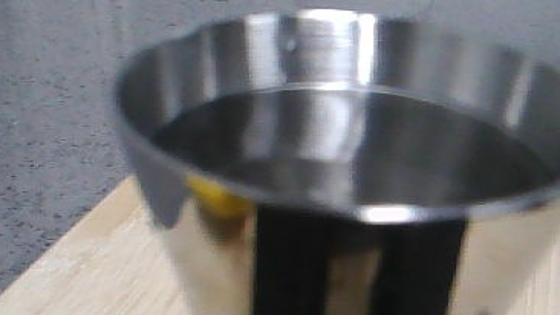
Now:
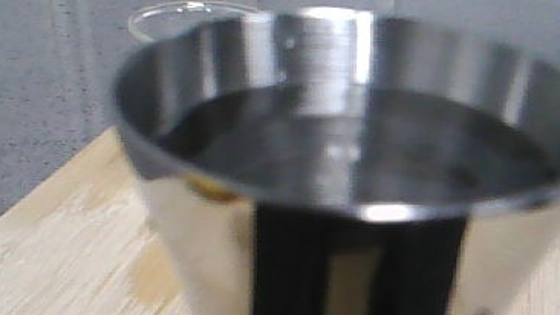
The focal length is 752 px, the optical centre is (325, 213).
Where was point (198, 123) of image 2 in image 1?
moved
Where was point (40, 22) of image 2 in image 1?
[92, 17]
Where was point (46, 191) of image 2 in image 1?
[115, 199]
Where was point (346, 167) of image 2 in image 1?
moved
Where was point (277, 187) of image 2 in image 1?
moved
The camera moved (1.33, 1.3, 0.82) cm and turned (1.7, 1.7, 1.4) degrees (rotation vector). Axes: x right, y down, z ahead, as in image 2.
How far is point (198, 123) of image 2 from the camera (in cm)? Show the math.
Same point in image 1: it moved, so can't triangulate
Depth ≈ 8.7 cm
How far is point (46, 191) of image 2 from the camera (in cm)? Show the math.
Same point in image 1: (115, 199)
Lens distortion: small
Corrected for the turn = (115, 199) rotated by (-1.7, -1.7, -1.4) degrees = (91, 227)
Parallax in x = 91 − 46 = 45 px
Pixels from centre = 91 − 325 = -234 px
Depth = (focal length × move right − pixels from centre × move ahead) ÷ parallax = (752 × 1.33 − (-234) × 0.82) ÷ 45 = (1000.16 − (-191.88)) ÷ 45 = 1192.04 ÷ 45 = 26.5 cm
